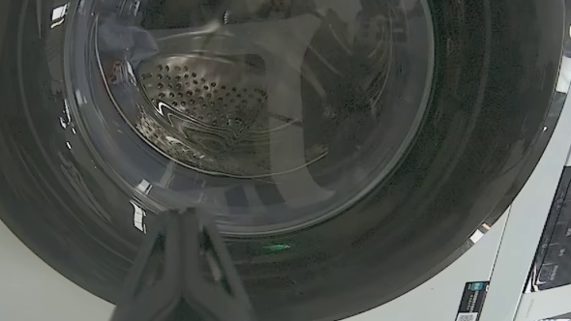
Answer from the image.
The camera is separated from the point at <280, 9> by 0.361 m.
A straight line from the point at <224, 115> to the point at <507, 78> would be 0.207 m long.
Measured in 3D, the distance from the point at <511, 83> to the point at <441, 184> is 0.090 m.
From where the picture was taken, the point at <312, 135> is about 0.410 m away.
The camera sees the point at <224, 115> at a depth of 0.399 m.
